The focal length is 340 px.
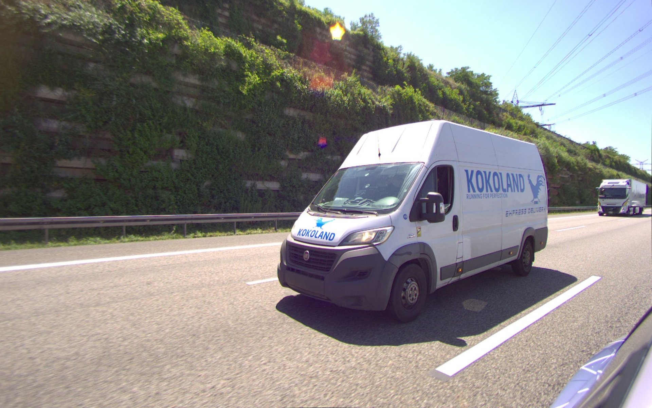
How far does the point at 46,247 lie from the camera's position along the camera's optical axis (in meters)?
9.18

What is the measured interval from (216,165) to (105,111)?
496 cm

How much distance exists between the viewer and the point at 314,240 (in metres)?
5.15

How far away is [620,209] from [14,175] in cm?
4869

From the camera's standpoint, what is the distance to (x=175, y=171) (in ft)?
49.4

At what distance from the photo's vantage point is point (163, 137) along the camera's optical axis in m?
15.0

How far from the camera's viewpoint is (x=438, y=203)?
4476 mm

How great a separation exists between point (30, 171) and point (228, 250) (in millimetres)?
8376

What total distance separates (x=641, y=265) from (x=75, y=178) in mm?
17709

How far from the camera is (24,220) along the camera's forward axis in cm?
936

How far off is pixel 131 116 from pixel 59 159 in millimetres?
3138

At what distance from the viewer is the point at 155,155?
593 inches

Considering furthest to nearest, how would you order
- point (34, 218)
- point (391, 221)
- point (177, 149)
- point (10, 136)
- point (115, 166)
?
point (177, 149) > point (115, 166) > point (10, 136) > point (34, 218) > point (391, 221)

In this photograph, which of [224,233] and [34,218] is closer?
[34,218]

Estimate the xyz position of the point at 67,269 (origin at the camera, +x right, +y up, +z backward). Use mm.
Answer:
(-4994, -1314, -6626)

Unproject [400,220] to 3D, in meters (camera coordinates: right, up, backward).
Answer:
(1.02, -0.25, -4.34)

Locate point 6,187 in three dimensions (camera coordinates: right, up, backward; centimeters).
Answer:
(-1072, 43, -1147)

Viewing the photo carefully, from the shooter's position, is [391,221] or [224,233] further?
[224,233]

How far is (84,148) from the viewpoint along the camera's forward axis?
13.1 metres

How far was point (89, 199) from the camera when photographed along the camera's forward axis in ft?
41.5

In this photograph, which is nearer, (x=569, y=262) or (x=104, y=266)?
(x=104, y=266)

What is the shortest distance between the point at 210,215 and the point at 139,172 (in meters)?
4.75

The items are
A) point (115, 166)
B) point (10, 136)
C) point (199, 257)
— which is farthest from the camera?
point (115, 166)
